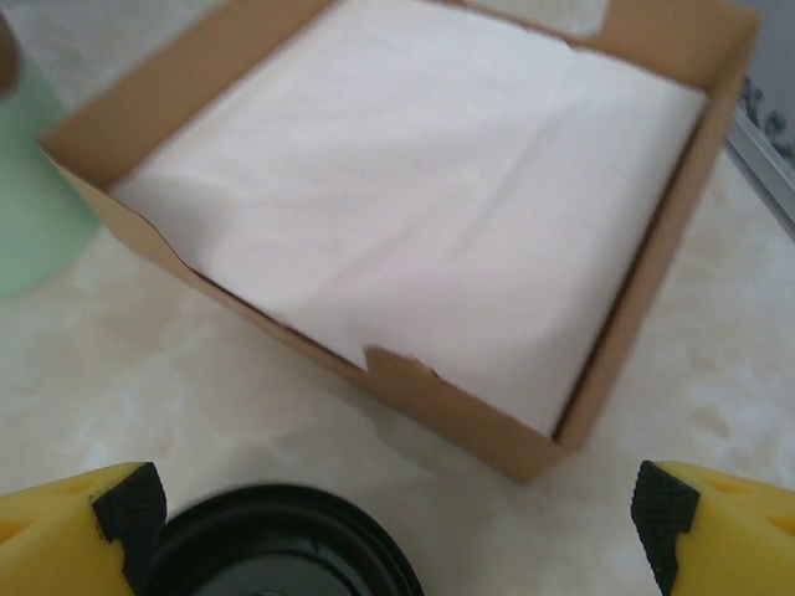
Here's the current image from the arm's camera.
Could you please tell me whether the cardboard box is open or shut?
It is open.
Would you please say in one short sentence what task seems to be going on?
A gripper seems to be handling or approaching items on a tabletop.
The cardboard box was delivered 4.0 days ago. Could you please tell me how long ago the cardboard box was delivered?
4.0 days ago
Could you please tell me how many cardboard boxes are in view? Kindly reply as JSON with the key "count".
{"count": 1}
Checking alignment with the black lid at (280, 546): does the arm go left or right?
Relative to the end effector, the black lid at (280, 546) falls on the left.
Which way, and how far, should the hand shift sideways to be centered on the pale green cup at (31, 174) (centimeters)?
To line the gripper up with the pale green cup at (31, 174), it needs to move 13.9 centimetres left.
